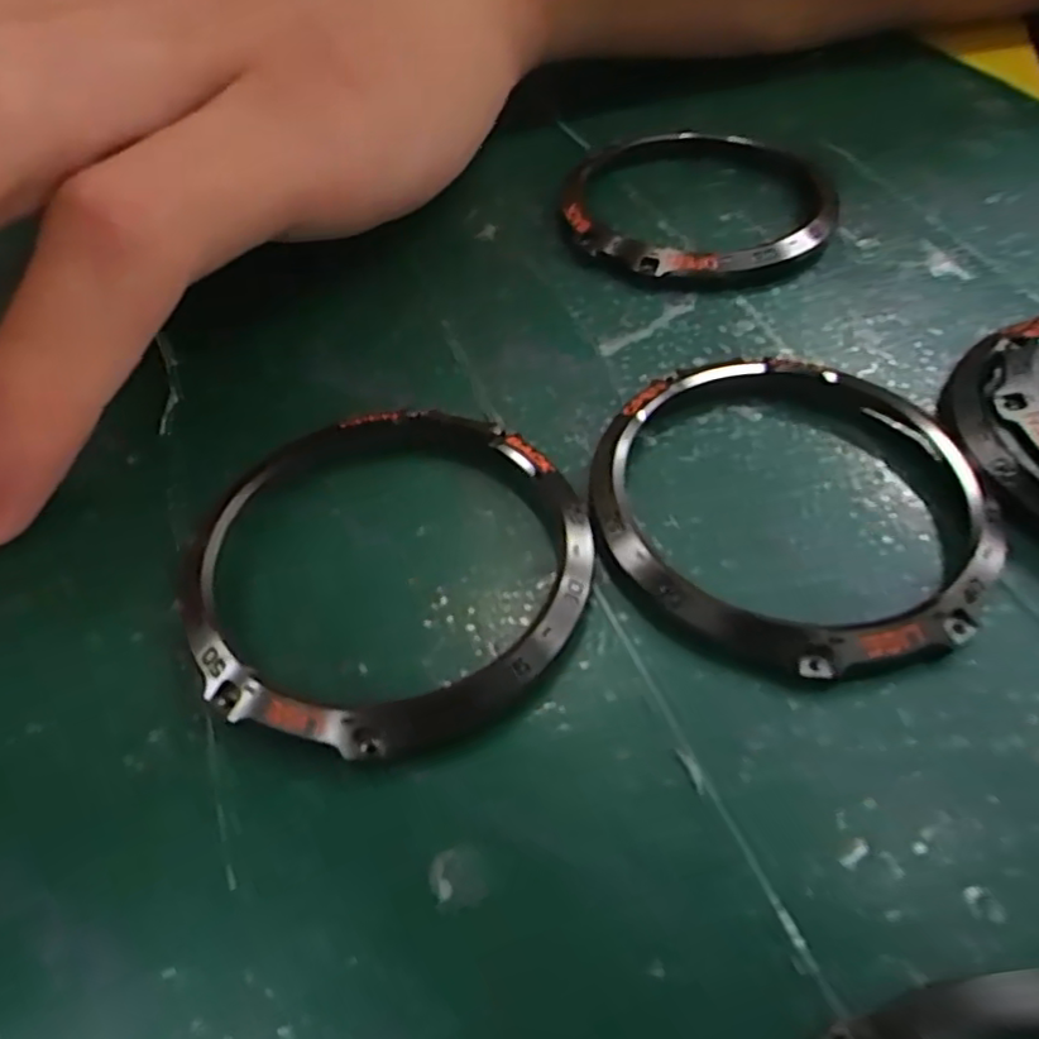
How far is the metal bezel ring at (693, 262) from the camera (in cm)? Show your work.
Opposite edges: (558, 206), (838, 206)
Actual span ≈ 4.9 cm
Span in the image = 838 − 558 = 280 px
Focal length ≈ 770 px
Distance from the camera = focal length × actual span ÷ span in the image = 770 × 4.9 ÷ 280 = 13.5 cm
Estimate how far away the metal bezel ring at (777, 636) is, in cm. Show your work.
Opposite edges: (592, 519), (999, 519)
Actual span ≈ 4.9 cm
Span in the image = 999 − 592 = 407 px
Distance from the camera = focal length × actual span ÷ span in the image = 770 × 4.9 ÷ 407 = 9.3 cm
